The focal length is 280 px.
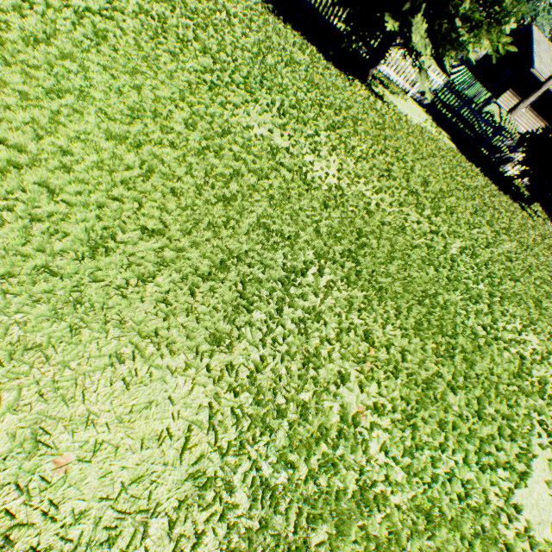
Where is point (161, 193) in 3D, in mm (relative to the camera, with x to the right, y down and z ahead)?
(-1203, -867, 2904)

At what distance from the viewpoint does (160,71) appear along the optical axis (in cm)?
396

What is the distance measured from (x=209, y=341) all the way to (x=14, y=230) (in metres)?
1.66

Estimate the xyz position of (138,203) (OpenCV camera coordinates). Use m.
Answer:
(-1.34, -0.71, 2.69)

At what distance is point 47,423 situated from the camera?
5.33ft

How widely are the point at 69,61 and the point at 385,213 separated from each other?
4.98 metres

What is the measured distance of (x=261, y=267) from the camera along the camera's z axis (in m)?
2.98

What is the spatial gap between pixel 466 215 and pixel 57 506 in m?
9.22

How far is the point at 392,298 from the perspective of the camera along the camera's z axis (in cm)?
384

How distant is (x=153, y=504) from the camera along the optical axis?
1665 millimetres

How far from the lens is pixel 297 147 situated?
15.6 feet

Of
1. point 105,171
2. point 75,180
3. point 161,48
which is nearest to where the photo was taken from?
point 75,180

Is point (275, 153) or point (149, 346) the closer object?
point (149, 346)

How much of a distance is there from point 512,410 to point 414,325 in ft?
6.07

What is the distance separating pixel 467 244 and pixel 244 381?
6.56 metres

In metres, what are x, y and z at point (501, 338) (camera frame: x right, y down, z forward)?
(3.93, 1.09, 4.80)

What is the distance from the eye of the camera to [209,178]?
3287 millimetres

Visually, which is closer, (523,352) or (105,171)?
(105,171)

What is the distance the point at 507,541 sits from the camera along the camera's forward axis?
268cm

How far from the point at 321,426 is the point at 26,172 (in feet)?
10.8

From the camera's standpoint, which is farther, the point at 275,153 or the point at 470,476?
the point at 275,153

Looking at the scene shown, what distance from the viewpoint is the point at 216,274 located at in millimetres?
2625

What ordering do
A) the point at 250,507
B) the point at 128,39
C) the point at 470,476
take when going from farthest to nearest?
1. the point at 128,39
2. the point at 470,476
3. the point at 250,507
